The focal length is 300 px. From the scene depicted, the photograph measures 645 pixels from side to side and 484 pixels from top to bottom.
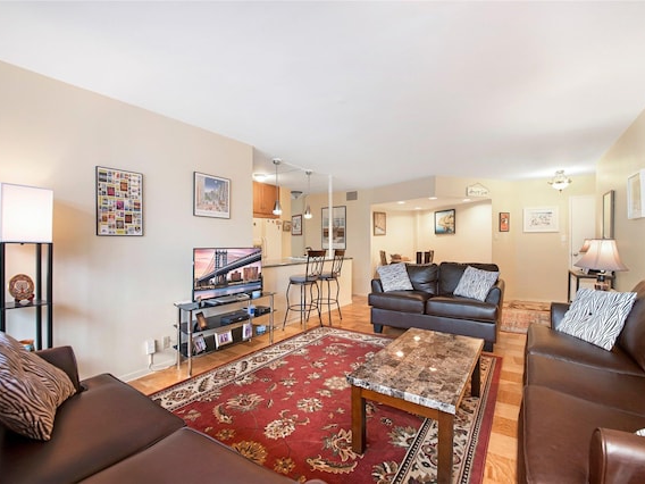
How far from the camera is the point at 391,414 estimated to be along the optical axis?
2.07 meters

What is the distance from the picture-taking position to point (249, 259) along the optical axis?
3338mm

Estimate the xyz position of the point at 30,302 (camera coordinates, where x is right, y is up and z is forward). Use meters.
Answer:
(-1.96, -0.41, 2.03)

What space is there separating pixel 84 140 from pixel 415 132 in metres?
3.12

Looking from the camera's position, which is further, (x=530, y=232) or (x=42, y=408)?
(x=530, y=232)

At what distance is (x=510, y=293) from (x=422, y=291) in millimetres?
3019

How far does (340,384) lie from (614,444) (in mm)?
1855

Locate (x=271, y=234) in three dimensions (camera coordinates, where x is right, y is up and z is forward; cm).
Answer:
(-107, 16, 636)

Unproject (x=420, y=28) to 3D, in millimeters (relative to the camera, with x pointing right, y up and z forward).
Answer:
(566, 1222, 1691)

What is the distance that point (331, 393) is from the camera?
234 cm

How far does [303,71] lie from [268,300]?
2.90 metres

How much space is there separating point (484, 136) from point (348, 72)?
2.15m

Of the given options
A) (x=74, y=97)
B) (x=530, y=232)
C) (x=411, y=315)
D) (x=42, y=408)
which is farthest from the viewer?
(x=530, y=232)

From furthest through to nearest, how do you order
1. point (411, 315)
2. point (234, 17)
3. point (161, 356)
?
point (411, 315) > point (161, 356) > point (234, 17)

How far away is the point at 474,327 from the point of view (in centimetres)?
330

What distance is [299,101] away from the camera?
2.59 m

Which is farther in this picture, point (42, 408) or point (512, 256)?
point (512, 256)

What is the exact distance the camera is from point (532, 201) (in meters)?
5.77

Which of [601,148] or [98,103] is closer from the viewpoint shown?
[98,103]

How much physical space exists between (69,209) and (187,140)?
123 cm

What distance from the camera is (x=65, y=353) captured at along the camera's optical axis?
5.36 feet

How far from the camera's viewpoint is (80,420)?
51.4 inches

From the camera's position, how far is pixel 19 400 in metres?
1.16
